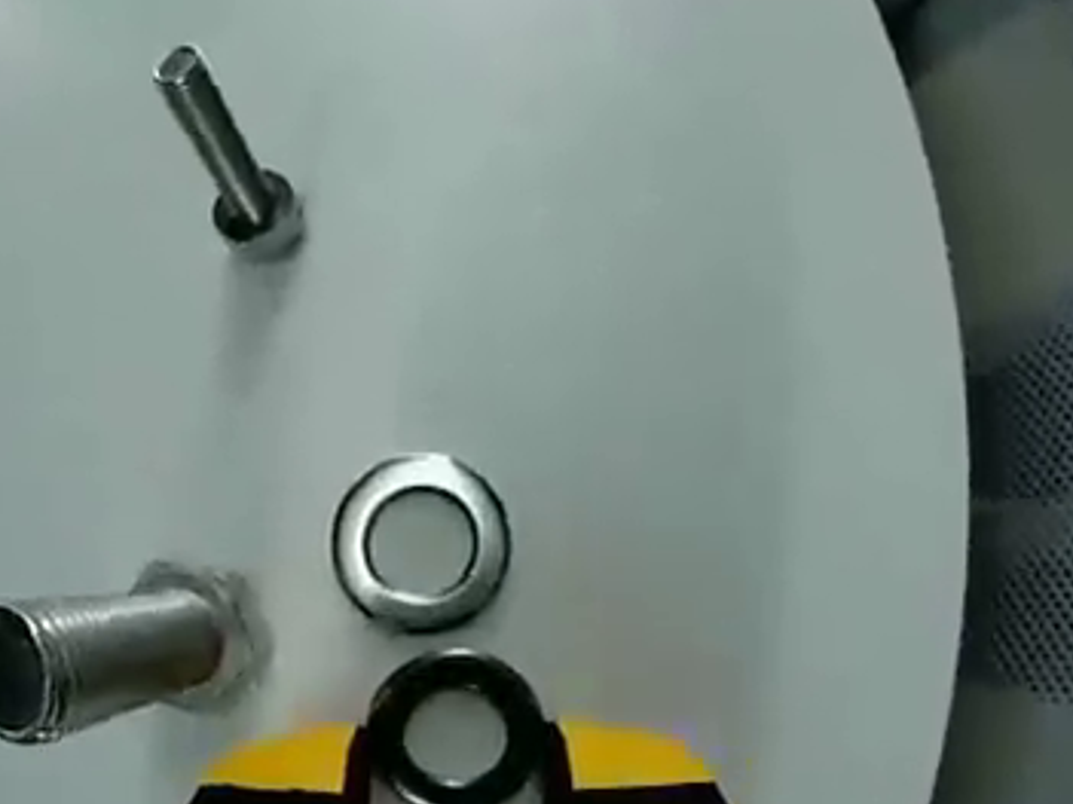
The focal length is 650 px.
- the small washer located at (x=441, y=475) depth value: 13.4cm
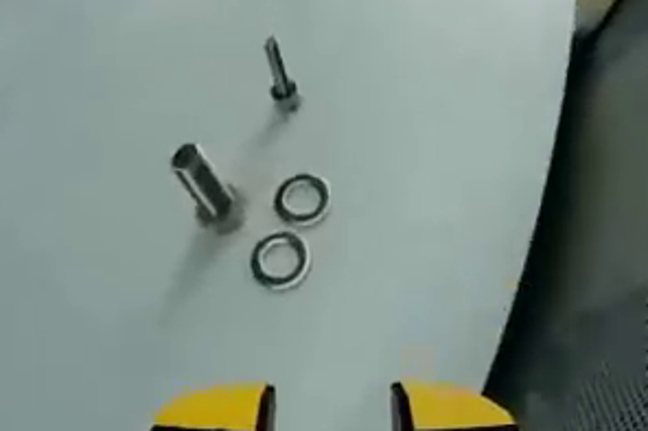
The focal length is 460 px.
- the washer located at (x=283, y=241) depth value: 27.5cm
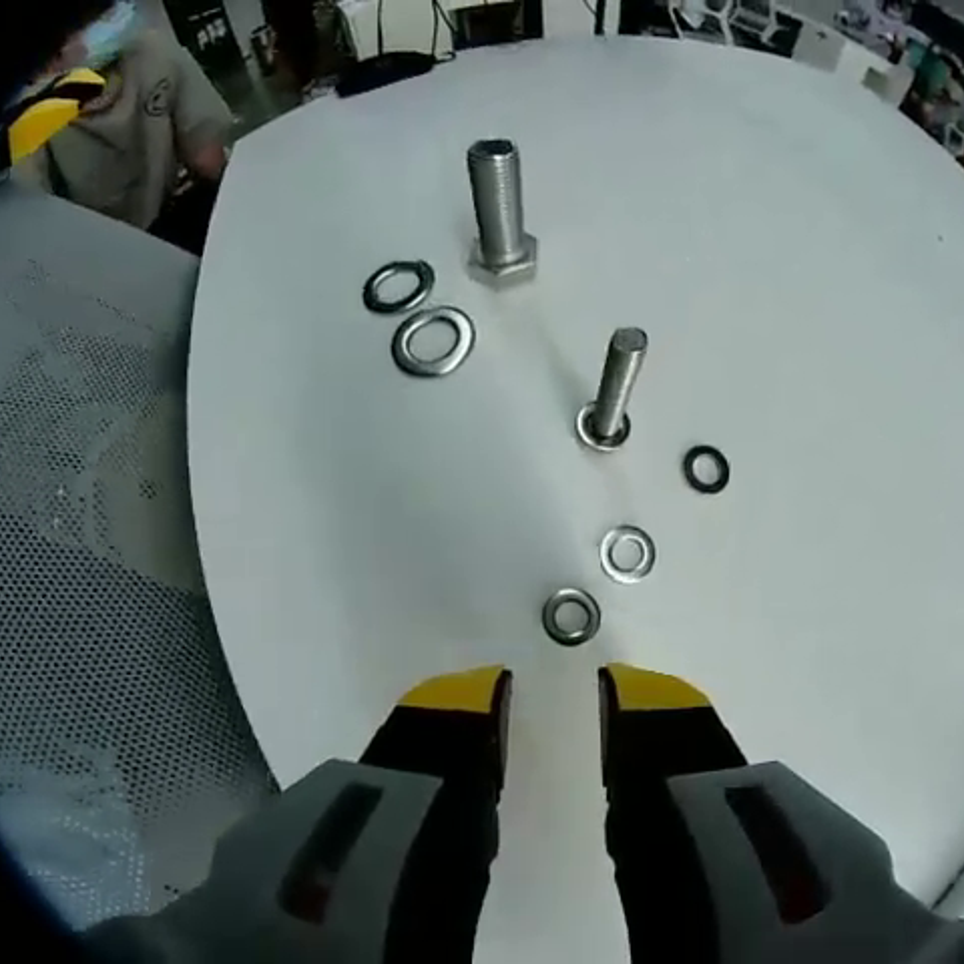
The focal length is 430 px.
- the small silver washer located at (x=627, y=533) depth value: 14.3cm
